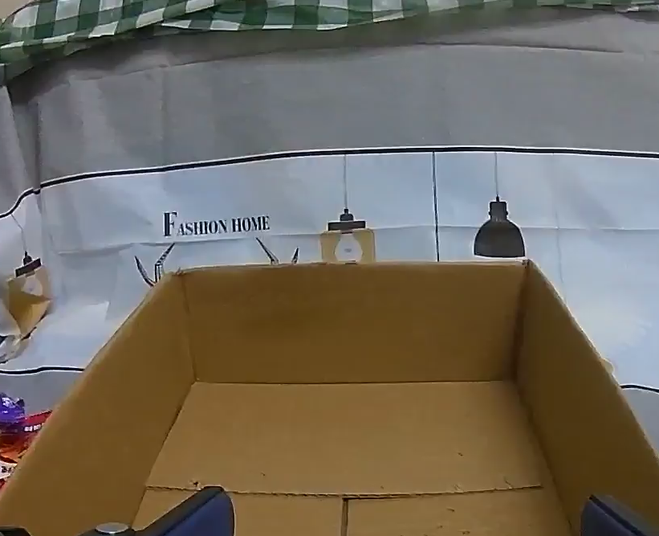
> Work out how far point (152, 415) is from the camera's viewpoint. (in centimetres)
Point (152, 415) sits about 40.2 cm away.
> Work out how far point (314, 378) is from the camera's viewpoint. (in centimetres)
Point (314, 378) sits about 48.4 cm away.
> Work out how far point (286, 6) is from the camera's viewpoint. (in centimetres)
Point (286, 6) sits about 64.6 cm away.
